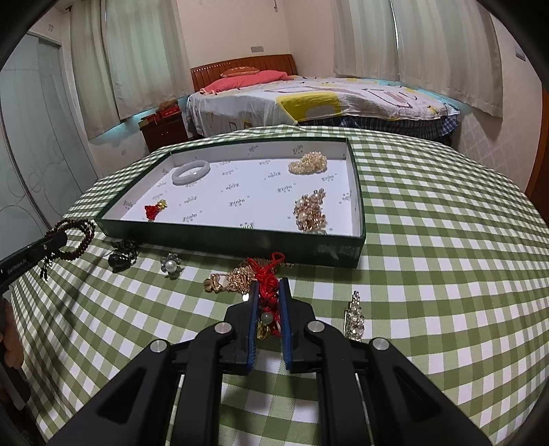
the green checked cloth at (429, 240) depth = 15.8 centimeters.
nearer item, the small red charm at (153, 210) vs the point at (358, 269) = The point at (358, 269).
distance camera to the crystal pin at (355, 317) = 11.9 centimeters.
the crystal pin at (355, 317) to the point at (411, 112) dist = 105.3 centimeters.
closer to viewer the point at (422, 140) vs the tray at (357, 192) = The tray at (357, 192).
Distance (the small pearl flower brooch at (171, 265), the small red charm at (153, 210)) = 12.0 centimeters.
